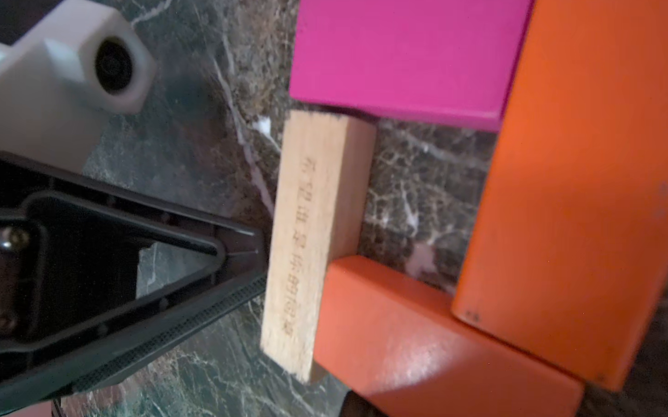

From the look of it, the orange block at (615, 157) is 1.8 inches from the camera.
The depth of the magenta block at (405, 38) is 2.7 inches.
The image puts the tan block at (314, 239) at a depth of 3.5 inches.
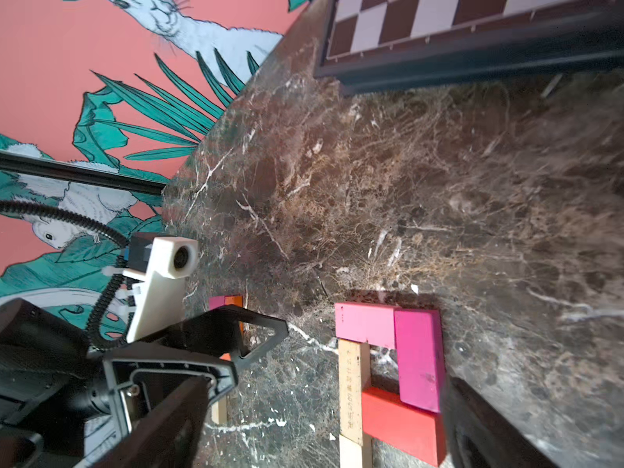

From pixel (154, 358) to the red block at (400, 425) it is 6.9 inches.
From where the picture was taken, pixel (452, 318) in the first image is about 2.5 inches away.
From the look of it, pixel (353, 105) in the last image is 10.3 inches from the camera.
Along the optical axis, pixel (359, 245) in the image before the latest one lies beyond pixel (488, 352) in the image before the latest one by 1.5 inches.
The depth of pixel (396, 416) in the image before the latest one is 2.8 inches.
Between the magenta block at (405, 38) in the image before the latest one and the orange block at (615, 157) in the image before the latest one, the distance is 1.8 inches.
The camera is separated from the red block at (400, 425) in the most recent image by 7.2 inches.
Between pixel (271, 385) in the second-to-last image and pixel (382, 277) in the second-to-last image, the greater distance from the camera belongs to pixel (271, 385) in the second-to-last image.
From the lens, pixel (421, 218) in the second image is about 7.8 inches away.
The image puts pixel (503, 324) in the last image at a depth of 6.1 inches.
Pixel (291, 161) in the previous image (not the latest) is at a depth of 3.7 inches.
